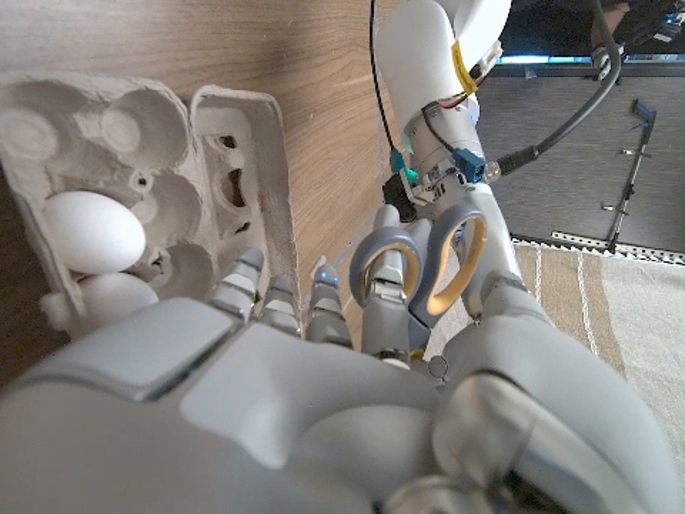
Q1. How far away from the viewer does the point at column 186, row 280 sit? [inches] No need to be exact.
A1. It's roughly 11 inches from the lens.

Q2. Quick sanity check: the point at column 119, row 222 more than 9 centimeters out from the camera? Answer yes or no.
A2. Yes.

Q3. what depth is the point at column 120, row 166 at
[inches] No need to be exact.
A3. Roughly 8 inches from the viewpoint.

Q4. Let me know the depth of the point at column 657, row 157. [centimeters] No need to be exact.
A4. Looks like 147 centimeters.

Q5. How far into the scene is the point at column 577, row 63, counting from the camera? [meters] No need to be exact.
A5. It's roughly 1.49 meters from the lens.

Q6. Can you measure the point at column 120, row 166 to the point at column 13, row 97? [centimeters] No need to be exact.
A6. Roughly 5 centimeters in a straight line.

